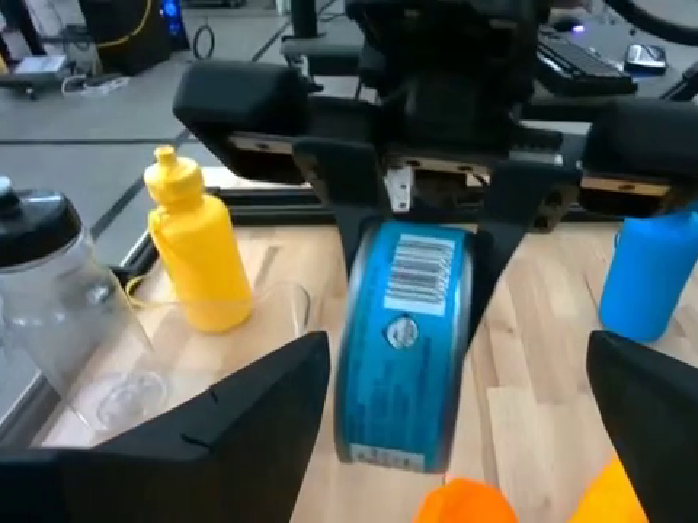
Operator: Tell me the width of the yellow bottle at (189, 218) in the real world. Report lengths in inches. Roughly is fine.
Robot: 3 inches
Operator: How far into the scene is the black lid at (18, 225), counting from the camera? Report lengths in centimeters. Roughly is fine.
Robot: 29 centimeters
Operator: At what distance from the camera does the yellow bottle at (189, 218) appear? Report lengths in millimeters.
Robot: 431 millimeters
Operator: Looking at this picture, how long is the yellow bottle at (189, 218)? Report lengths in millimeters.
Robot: 194 millimeters
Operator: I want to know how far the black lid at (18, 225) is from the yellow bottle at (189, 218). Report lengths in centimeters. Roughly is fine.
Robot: 14 centimeters
